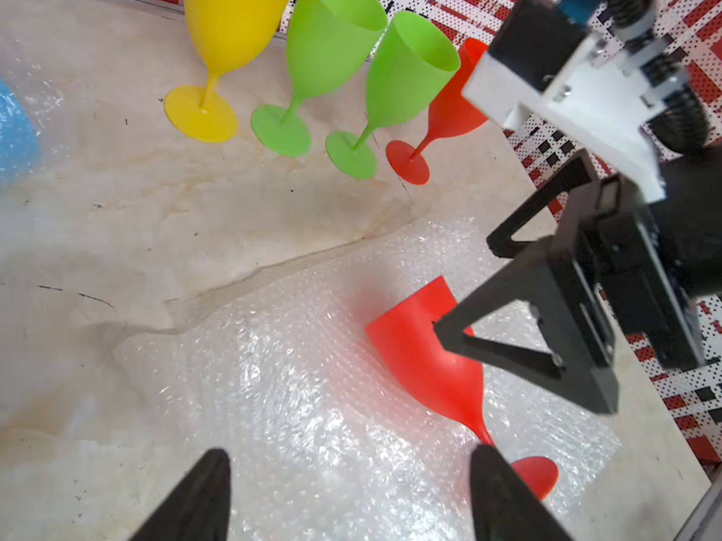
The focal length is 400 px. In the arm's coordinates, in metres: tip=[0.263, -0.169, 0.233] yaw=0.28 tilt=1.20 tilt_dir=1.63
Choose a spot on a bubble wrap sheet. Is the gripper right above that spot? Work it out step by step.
Bubble wrap sheet: at (272, 384)
Going straight down, the gripper lands at: (175, 536)
Error right in the picture ≈ 0.050 m
Error up in the picture ≈ 0.095 m
Picture right, in the arm's axes = (cos(yaw), sin(yaw)) = (cos(0.28), sin(0.28)) = (0.961, 0.276)
Picture up, in the arm's axes = (-sin(yaw), cos(yaw)) = (-0.276, 0.961)
Move = error right * picture right + error up * picture up = 0.050 * (0.961, 0.276) + 0.095 * (-0.276, 0.961) = (0.022, 0.105) m
Target = tip + move = (0.263, -0.169) + (0.022, 0.105) = (0.285, -0.064) m
Distance to move = sqrt(0.022^2 + 0.105^2) = 0.107 m
Lined up (within 0.02 m)? 0.107 >= 0.02, so no
